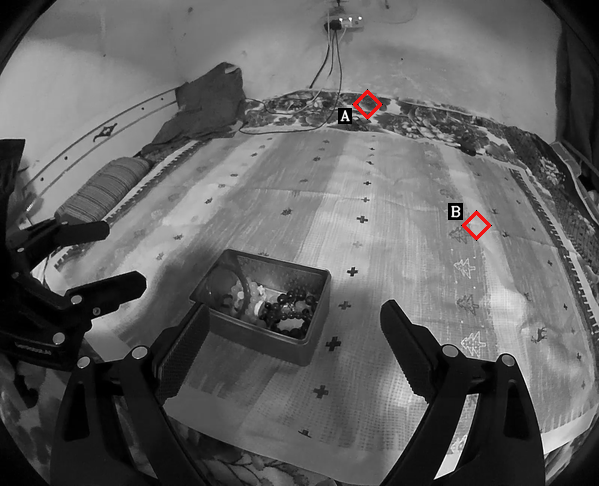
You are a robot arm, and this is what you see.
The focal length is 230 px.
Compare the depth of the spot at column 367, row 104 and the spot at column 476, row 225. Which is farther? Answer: My answer is the spot at column 367, row 104.
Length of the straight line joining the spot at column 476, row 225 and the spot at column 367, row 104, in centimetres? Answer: roughly 72.5 cm
